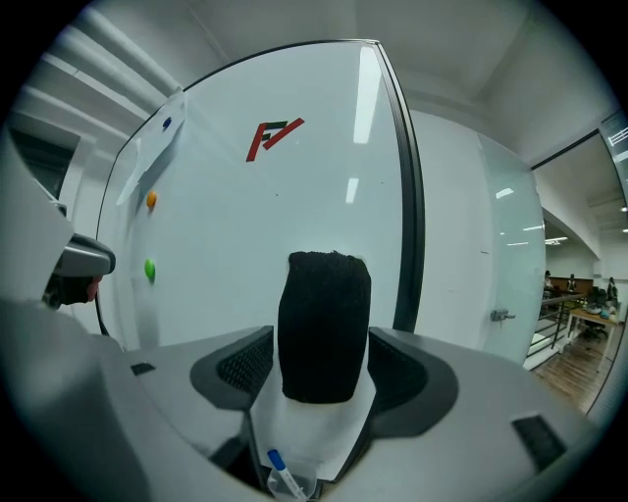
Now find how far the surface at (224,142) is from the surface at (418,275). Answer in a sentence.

It comes to 26.4 centimeters.

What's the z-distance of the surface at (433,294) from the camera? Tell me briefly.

Around 10.6 centimeters.

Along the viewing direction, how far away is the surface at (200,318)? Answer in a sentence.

I'd estimate 13.9 centimeters.

